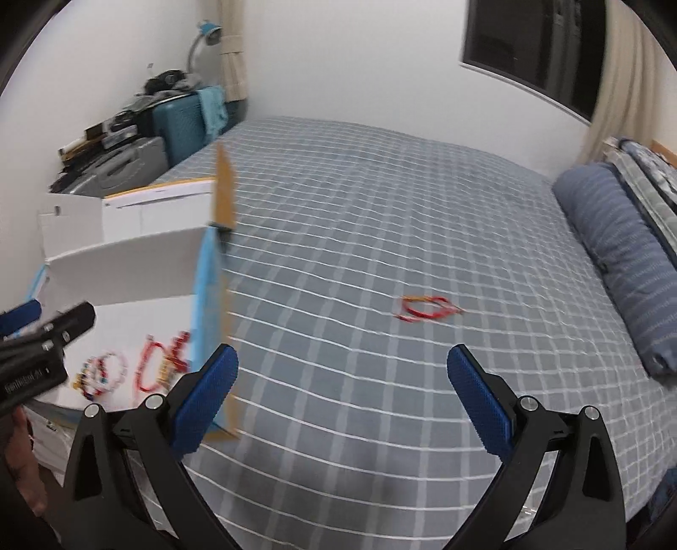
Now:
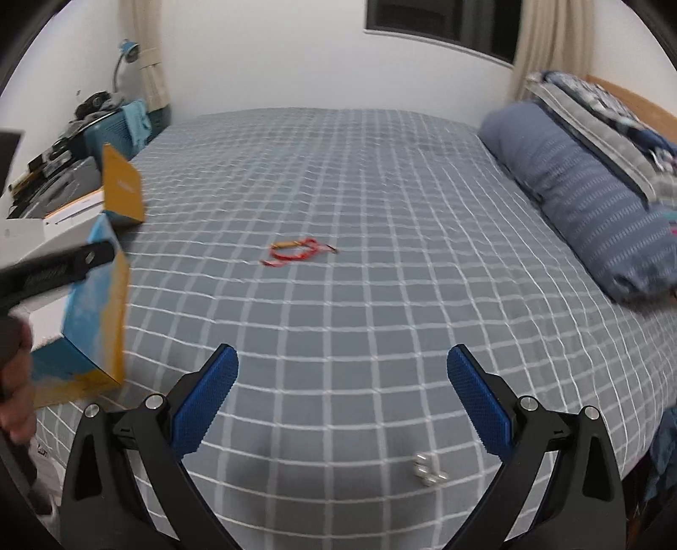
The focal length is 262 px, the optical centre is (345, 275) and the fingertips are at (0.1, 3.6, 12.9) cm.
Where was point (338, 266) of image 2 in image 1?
[464, 328]
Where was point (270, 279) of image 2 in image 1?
[408, 337]
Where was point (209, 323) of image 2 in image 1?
[350, 378]
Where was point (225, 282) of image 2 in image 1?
[361, 332]
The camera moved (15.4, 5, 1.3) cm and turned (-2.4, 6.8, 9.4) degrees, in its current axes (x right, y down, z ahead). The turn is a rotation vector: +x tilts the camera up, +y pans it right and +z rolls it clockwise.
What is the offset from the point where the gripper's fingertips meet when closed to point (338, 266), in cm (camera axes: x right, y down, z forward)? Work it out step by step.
Same point in image 1: (464, 328)
Lens distortion: too large to triangulate
Estimated depth ≈ 36.3 cm
Right of the camera = (x − centre x) × depth / focal length = (338 − 345) × 36.3 / 262 = -1.0 cm
Down from the camera = (y − centre y) × depth / focal length = (266 − 275) × 36.3 / 262 = -1.2 cm
Offset = (right, down, depth) − fingertips = (-1.0, -1.2, 36.3) − (0.1, 3.6, 12.9) = (-1.1, -4.8, 23.4) cm
Between the fingers? no
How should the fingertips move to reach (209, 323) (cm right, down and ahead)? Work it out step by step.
Same point in image 1: (350, 378)
Lens distortion: too large to triangulate
Estimated depth ≈ 28.1 cm
Right of the camera ≈ -16.3 cm
Down from the camera ≈ 5.7 cm
Offset = (right, down, depth) − fingertips = (-16.3, 5.7, 28.1) − (0.1, 3.6, 12.9) = (-16.4, 2.1, 15.2) cm
Between the fingers? no
